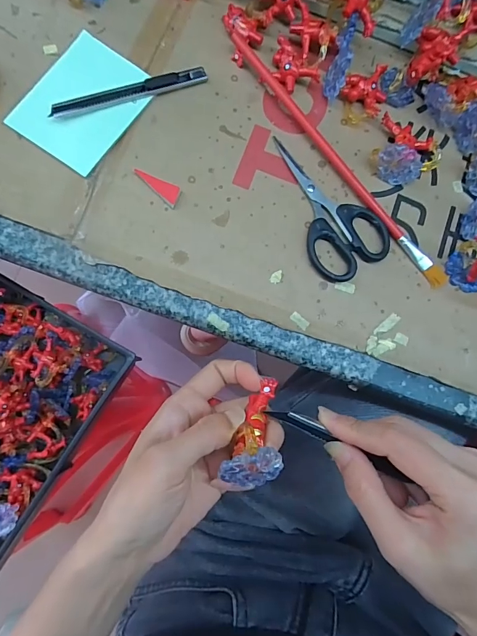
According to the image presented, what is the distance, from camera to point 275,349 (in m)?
0.30

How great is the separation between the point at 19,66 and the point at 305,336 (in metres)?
0.31

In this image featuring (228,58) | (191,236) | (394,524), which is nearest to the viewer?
(394,524)

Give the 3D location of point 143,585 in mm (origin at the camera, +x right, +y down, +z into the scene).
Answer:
(-89, 250, 356)

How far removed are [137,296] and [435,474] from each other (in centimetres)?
22.4

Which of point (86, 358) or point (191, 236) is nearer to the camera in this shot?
point (191, 236)

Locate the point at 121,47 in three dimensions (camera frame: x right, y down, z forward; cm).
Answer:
(-9.5, -22.0, 31.1)

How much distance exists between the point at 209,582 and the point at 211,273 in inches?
10.56

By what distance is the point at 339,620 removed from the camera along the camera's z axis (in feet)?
1.01

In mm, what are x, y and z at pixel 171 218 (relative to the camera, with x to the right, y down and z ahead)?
(-52, -77, 296)

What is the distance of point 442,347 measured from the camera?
0.30 metres

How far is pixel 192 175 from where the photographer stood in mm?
303

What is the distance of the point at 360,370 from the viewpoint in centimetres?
30.0

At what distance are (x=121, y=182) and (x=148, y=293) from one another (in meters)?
0.09

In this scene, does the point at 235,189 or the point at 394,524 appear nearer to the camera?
the point at 394,524

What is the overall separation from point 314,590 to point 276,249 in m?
0.29

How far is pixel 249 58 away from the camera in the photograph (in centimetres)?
31.6

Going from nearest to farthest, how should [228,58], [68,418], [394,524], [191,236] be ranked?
[394,524] → [191,236] → [228,58] → [68,418]

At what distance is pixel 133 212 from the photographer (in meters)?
0.29

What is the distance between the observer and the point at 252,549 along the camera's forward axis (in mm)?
338

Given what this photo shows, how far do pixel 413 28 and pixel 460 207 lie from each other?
152 millimetres

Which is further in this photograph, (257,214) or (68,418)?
(68,418)

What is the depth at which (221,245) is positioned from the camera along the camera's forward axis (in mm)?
297
